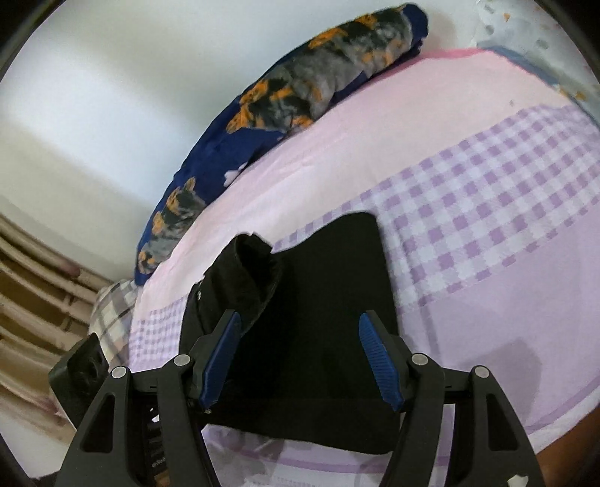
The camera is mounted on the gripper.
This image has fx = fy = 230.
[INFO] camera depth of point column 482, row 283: 5.0 inches
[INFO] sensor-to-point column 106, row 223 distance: 26.5 inches
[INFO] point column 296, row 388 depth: 7.0 inches
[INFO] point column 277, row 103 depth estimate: 13.4 inches
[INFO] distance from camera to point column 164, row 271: 22.7 inches
